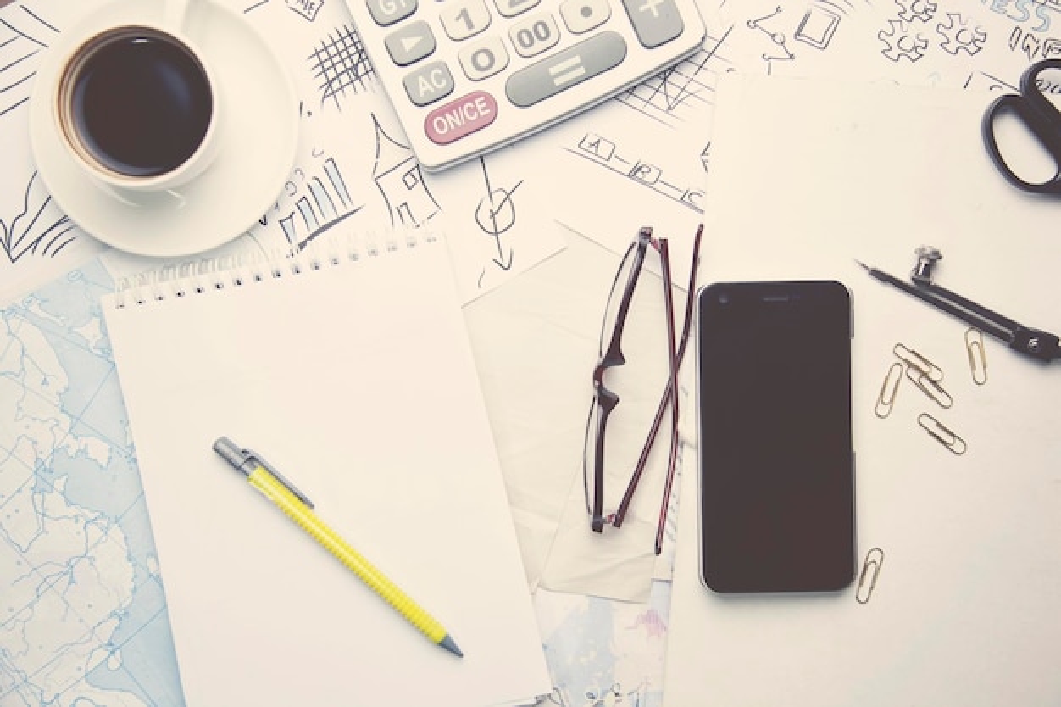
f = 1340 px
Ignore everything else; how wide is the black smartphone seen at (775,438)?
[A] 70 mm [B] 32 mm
A
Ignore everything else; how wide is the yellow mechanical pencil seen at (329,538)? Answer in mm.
8 mm
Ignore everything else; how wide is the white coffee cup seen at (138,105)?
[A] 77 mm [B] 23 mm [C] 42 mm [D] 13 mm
A
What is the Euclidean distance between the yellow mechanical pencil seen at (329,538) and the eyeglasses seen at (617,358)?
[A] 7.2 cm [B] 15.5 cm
B
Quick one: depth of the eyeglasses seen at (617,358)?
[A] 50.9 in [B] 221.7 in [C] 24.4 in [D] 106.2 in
C
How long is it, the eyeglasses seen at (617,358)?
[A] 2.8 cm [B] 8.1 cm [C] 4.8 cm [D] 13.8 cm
D
